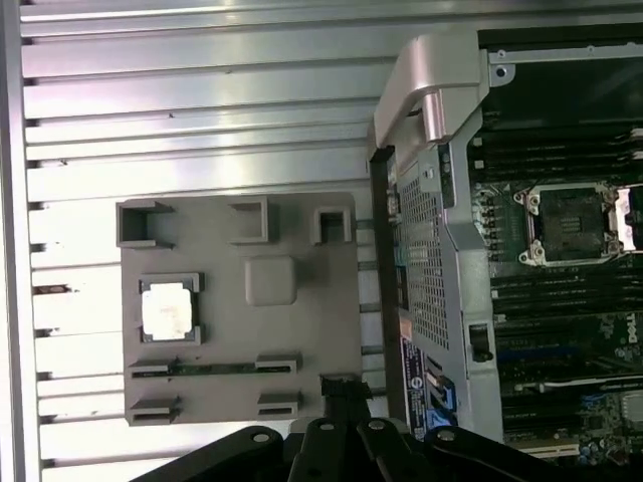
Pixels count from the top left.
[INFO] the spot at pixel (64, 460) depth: 364mm.
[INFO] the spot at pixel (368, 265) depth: 378mm.
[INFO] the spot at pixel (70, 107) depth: 375mm.
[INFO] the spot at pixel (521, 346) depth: 359mm.
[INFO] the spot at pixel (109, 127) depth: 376mm.
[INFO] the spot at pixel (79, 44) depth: 377mm.
